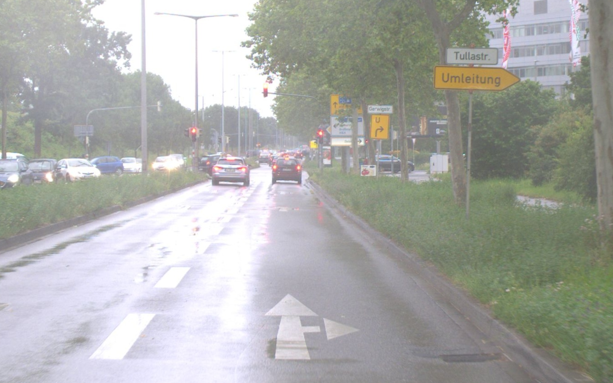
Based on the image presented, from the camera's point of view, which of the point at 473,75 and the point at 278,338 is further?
the point at 473,75

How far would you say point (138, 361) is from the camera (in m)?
11.3

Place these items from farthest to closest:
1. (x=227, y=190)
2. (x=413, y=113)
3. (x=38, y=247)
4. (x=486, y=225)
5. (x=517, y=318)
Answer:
1. (x=227, y=190)
2. (x=413, y=113)
3. (x=38, y=247)
4. (x=486, y=225)
5. (x=517, y=318)

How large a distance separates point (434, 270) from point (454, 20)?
49.7ft

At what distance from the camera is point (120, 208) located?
39.1 meters

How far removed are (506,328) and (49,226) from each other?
16307 millimetres

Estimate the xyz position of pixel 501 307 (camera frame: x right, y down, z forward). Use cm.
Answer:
(175, 104, 1409)

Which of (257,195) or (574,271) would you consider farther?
(257,195)

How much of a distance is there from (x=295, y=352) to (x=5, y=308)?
4005mm

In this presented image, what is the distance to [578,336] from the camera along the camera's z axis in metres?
10.2

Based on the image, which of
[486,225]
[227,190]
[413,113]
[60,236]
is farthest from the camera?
[227,190]

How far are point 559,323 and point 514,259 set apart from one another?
629 cm

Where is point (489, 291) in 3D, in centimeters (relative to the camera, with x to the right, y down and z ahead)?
(173, 94, 1485)

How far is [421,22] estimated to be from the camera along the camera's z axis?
123 ft

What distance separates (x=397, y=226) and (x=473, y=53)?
529cm

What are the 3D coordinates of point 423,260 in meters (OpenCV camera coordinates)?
(1.57, 0.91, 20.98)

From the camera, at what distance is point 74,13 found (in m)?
78.1

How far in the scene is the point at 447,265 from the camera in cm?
1889

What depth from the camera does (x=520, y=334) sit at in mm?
12228

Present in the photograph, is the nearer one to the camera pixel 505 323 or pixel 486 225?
pixel 505 323

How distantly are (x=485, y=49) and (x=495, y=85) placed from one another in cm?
53

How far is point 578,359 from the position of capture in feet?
33.0

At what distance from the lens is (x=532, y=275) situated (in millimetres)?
14604
